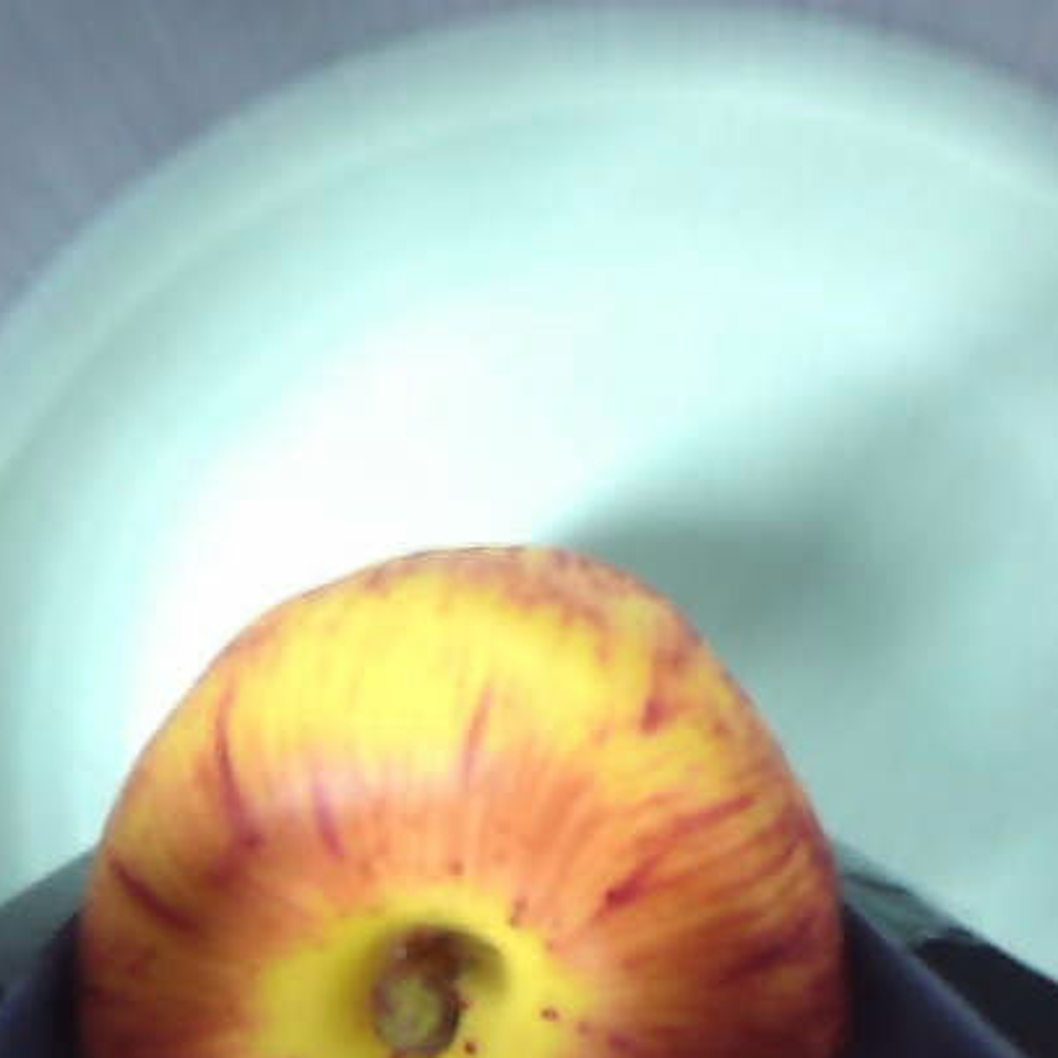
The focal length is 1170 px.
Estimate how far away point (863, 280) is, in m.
0.156
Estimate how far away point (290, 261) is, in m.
0.168
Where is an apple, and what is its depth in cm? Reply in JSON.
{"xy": [462, 866], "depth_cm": 9.4}
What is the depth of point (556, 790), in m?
0.094
